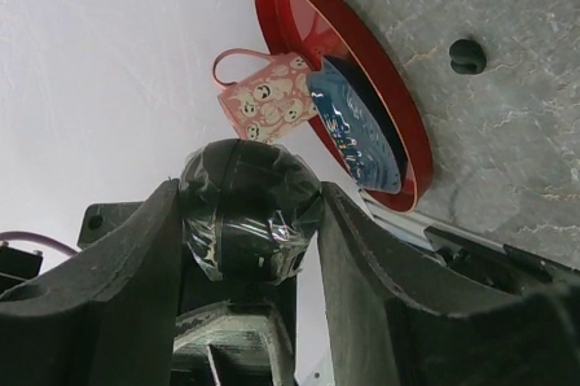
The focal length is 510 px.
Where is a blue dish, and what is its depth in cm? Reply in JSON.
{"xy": [359, 136], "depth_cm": 56.9}
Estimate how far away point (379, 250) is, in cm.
9.0
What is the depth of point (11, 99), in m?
0.715
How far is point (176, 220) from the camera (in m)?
0.109
